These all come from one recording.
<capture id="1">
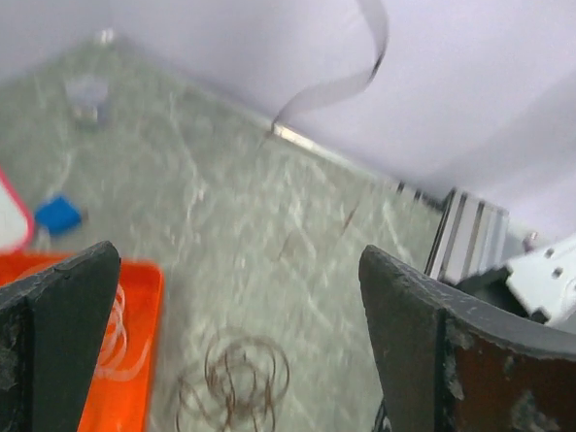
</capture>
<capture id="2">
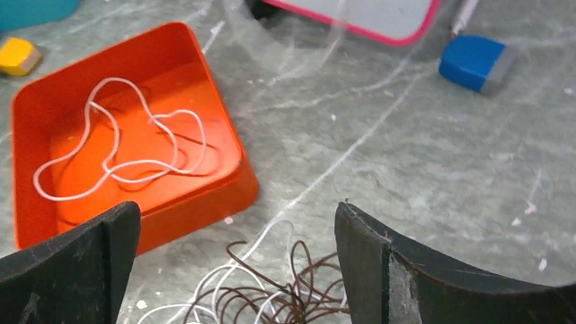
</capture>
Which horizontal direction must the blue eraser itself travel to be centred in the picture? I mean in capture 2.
left
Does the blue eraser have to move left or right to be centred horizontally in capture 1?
right
